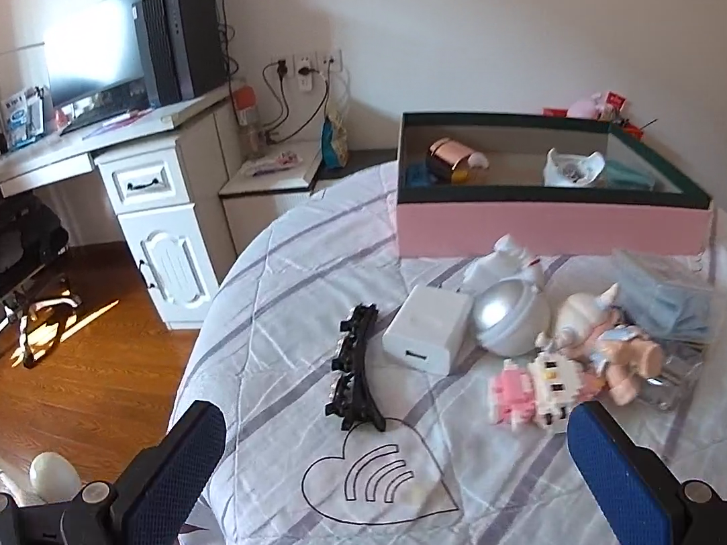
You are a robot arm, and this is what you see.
Input: Edge to edge, how wide is the white charger cube? Reply in plain English.
Output: 1.6 inches
Input: What's the range from the camera to the pink box? Reply in plain English.
Output: 11.3 inches from the camera.
Input: Depth reading at the black hair clip at pixel [352, 399]? Reply in plain English.
Output: Around 7.9 inches.
